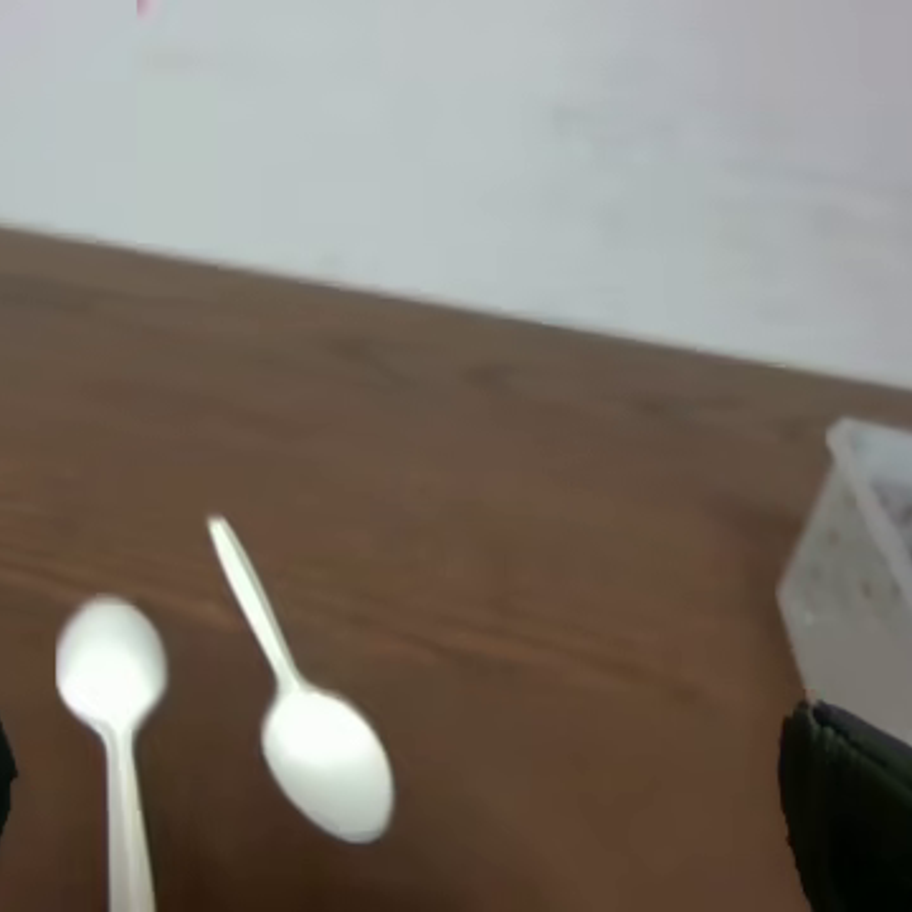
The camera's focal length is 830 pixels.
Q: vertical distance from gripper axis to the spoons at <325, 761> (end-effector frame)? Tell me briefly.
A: Jog 0.133 meters down.
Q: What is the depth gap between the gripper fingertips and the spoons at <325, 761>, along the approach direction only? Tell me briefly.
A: 0.124 meters more.
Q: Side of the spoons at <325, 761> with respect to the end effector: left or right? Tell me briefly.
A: Left, no doubt.
